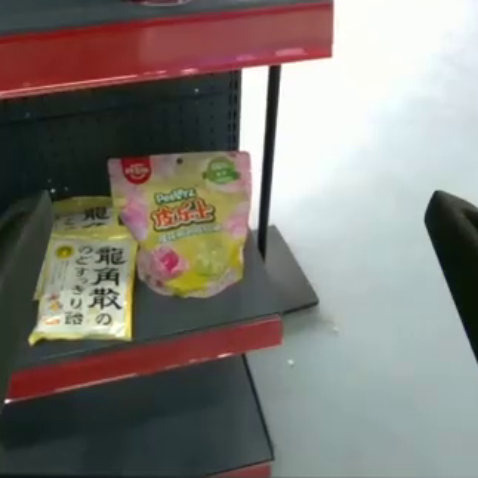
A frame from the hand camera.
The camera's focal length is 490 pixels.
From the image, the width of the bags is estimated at 0.161m.
